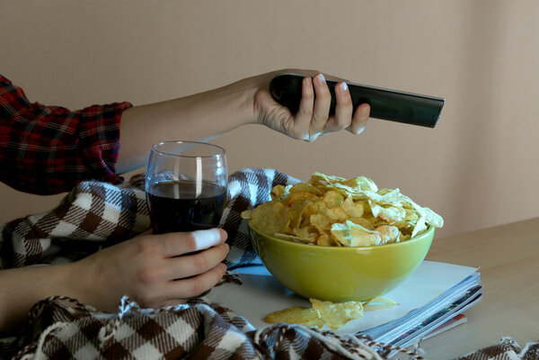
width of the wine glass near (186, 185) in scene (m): 0.08
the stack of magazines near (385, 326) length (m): 0.29
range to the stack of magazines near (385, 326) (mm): 868
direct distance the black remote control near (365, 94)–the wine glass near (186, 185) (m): 0.31
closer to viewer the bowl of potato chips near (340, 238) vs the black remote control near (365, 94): bowl of potato chips
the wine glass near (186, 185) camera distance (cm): 87
